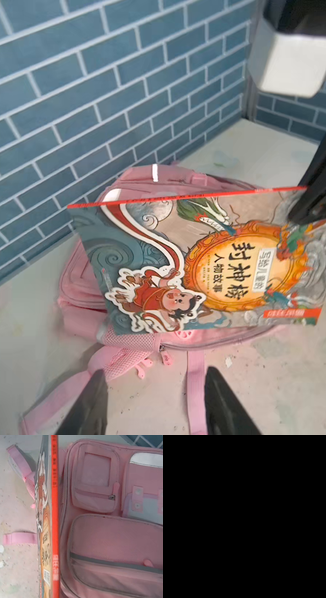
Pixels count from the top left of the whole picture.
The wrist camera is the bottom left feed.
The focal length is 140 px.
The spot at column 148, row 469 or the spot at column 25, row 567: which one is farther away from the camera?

the spot at column 148, row 469

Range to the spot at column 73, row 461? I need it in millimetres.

343 millimeters

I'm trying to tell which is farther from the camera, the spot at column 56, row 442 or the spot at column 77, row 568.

the spot at column 77, row 568

